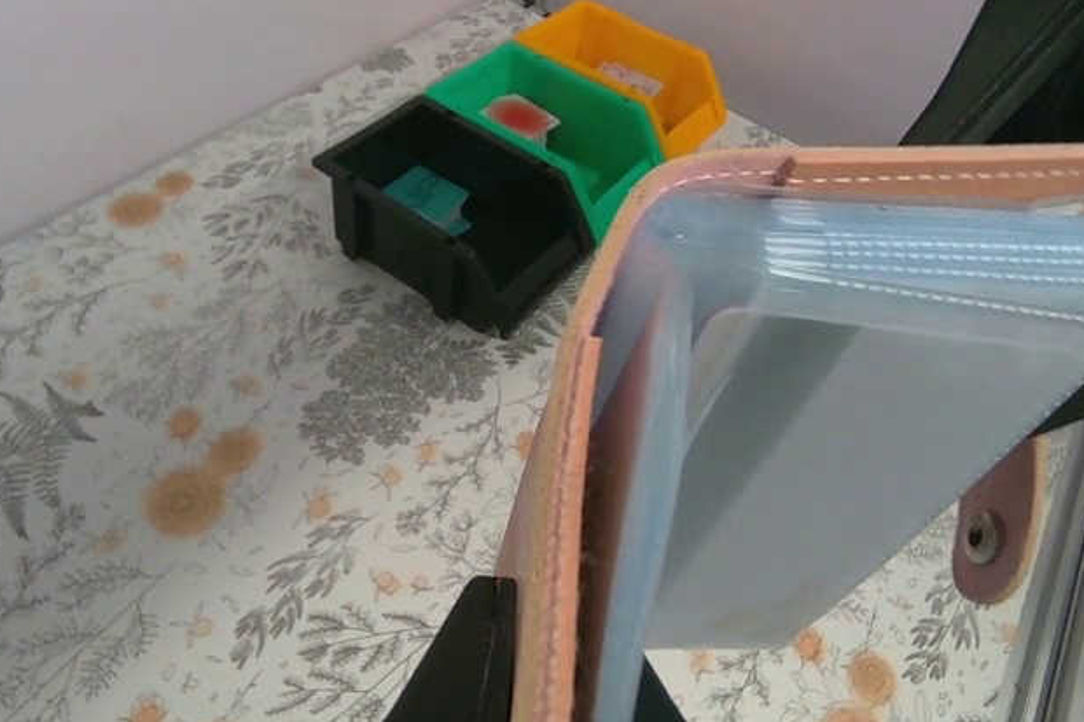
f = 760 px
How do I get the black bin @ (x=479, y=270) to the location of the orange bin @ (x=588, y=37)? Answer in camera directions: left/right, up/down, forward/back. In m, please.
0.093 to the right, 0.255 up, 0.247 forward
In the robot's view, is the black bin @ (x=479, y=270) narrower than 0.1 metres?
Nope
